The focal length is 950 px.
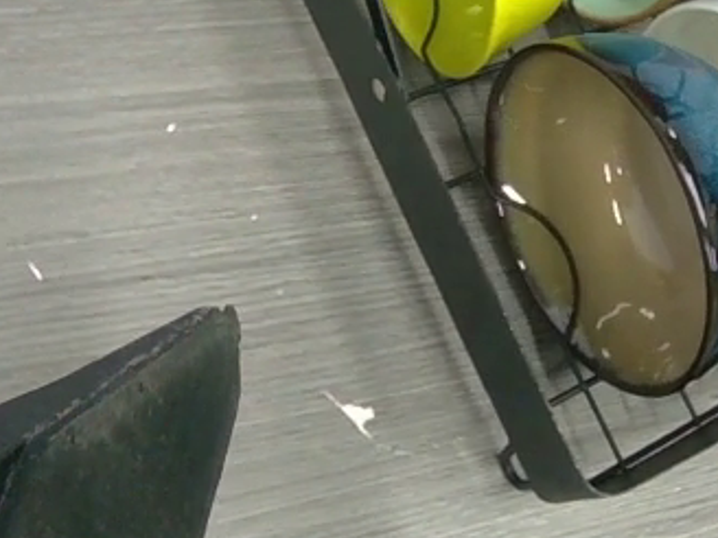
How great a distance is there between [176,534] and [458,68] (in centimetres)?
25.1

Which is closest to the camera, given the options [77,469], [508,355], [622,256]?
[77,469]

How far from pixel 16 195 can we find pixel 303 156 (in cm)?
10.0

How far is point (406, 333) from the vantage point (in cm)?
36.3

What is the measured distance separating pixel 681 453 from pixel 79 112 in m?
0.25

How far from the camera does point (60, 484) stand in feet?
0.33

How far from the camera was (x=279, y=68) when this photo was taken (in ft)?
1.25

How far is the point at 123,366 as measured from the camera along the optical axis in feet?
0.40

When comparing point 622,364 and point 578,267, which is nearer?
point 622,364

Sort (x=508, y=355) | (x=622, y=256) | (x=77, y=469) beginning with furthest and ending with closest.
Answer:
(x=622, y=256) → (x=508, y=355) → (x=77, y=469)

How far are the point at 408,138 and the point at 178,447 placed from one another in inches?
7.80

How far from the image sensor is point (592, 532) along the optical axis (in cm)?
35.5

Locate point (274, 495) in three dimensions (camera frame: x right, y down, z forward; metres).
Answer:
(-0.027, 0.078, 0.342)

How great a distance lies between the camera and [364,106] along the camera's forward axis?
0.34 metres

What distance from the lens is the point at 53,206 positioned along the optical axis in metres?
0.35

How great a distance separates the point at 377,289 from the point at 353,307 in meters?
0.01

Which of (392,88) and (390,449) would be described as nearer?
(392,88)

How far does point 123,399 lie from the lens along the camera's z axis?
0.11 m

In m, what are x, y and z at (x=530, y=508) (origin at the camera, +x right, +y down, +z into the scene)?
(0.065, 0.090, 0.353)

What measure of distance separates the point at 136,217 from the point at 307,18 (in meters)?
0.10

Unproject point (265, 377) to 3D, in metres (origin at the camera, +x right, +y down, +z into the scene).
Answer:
(-0.031, 0.038, 0.351)

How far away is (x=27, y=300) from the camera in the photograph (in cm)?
34.6

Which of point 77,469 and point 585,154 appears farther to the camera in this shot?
point 585,154
